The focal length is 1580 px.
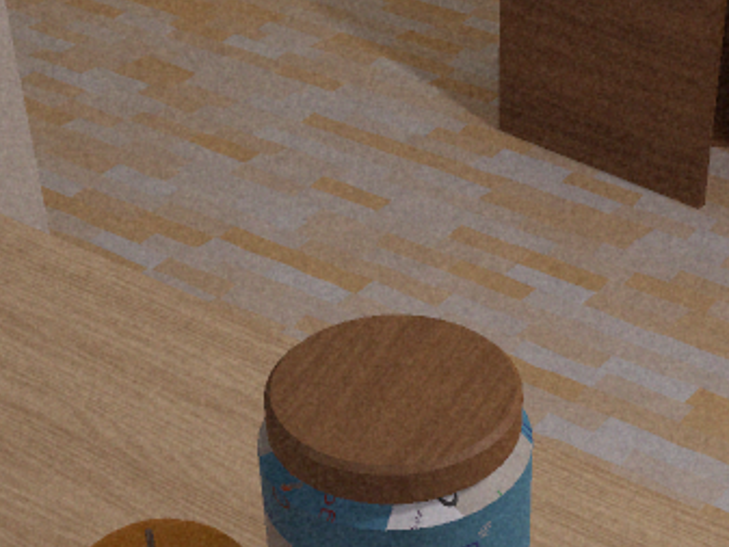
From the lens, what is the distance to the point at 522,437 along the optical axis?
475 millimetres

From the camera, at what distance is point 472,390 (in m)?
0.468

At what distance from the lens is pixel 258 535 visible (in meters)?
0.630

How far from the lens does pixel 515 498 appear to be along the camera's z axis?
0.467 meters

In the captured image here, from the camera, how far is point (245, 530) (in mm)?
632

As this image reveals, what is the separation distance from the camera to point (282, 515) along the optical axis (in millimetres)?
468
